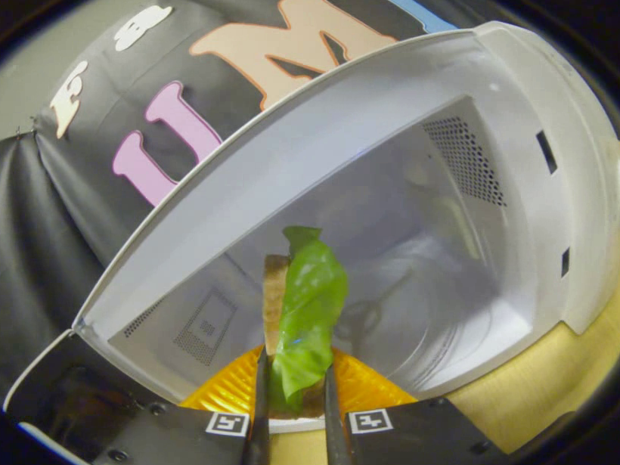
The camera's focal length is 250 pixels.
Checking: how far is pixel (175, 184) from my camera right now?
44.7 cm
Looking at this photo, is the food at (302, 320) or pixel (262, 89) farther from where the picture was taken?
pixel (262, 89)
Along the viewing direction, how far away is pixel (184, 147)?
41.4 cm
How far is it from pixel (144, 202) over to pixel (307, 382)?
55.6 cm
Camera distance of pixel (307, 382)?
9.1 cm
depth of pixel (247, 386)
8.2 cm
